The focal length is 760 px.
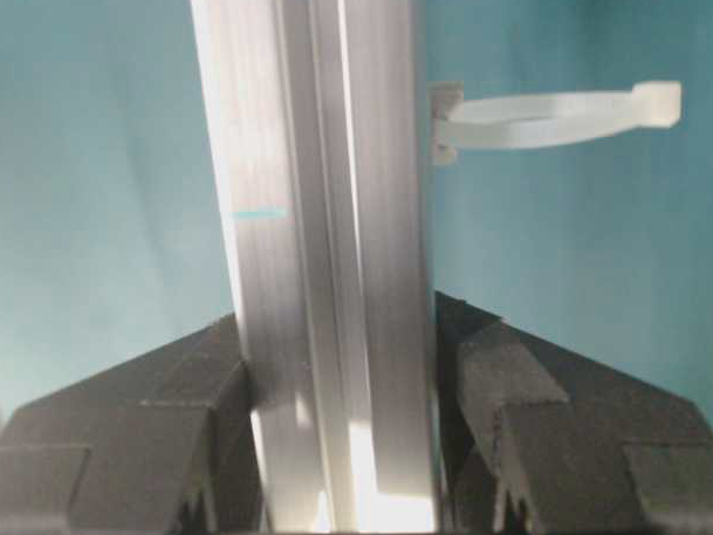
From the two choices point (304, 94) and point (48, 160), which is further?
point (48, 160)

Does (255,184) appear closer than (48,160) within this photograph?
Yes

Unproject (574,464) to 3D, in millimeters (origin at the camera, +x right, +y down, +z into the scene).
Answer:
(22, 20, 79)

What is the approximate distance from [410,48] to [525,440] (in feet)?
0.18

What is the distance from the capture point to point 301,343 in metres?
0.12

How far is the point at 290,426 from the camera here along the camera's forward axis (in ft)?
0.40

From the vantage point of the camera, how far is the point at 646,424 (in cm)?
8.4

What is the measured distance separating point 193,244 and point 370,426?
1.027 feet

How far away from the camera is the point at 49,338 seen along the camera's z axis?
456 mm

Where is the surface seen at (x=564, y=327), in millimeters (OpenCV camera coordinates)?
(113, 32, 412)

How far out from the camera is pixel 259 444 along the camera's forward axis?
0.12 m

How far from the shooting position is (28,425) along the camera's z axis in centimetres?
8.4

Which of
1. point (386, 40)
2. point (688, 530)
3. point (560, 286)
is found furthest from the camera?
point (560, 286)

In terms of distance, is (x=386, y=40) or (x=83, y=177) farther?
(x=83, y=177)

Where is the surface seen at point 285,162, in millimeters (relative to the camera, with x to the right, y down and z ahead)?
(-10, -15, 110)

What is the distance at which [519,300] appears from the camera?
405 mm

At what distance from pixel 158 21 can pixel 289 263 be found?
303mm

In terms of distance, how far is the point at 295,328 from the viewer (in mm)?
117

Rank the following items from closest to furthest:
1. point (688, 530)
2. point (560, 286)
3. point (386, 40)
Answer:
point (688, 530) → point (386, 40) → point (560, 286)

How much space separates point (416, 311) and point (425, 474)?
3.0 cm

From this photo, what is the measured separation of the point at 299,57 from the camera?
0.352 ft
